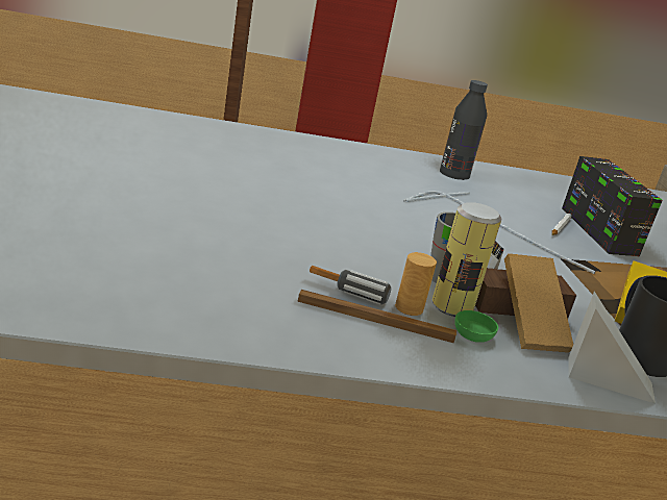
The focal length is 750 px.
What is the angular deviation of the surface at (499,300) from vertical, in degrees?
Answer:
0 deg
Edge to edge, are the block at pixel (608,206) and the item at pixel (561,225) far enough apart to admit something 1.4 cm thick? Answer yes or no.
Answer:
No
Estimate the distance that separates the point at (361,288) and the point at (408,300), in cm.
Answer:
5.8 cm
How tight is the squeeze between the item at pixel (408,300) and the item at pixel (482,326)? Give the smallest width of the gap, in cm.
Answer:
4.0 cm
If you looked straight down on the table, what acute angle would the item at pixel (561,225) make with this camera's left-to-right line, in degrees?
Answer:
60 deg
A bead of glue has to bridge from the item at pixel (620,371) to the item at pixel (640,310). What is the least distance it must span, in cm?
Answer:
1.4 cm
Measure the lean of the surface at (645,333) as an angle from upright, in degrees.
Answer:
0 deg
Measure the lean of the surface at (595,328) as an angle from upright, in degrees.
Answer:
0 deg
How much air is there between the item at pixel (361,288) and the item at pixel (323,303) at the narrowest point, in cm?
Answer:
2.2 cm
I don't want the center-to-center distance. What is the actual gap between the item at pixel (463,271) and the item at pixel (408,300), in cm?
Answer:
1.6 cm
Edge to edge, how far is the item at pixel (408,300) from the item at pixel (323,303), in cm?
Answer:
2.4 cm
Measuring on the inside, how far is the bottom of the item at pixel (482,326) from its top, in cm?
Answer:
1.2 cm
